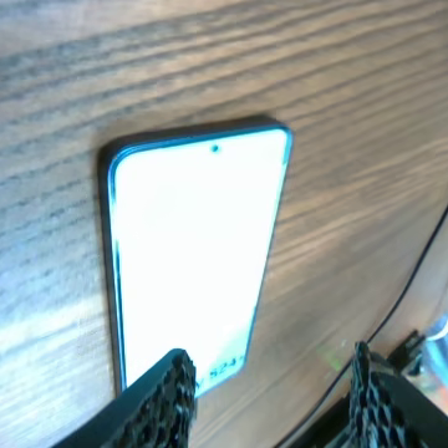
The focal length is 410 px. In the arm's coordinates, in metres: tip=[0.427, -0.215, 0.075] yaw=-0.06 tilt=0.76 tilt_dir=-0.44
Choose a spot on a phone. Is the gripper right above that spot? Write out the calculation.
Phone: at (192, 179)
Where the gripper would land: (135, 221)
Offset right in the image ≈ 0.023 m
Offset up in the image ≈ 0.007 m
Image right, in the arm's axes = (cos(yaw), sin(yaw)) = (cos(-0.06), sin(-0.06)) = (0.998, -0.060)
Image up, in the arm's axes = (-sin(yaw), cos(yaw)) = (0.060, 0.998)
Move = offset right × image right + offset up × image up = 0.023 × (0.998, -0.060) + 0.007 × (0.060, 0.998) = (0.023, 0.006) m
Target = tip + move = (0.427, -0.215) + (0.023, 0.006) = (0.450, -0.209) m
Length of the move = √(0.023² + 0.006²) = 0.024 m
Lined up (within 0.02 m)? 0.024 ≥ 0.02, so no
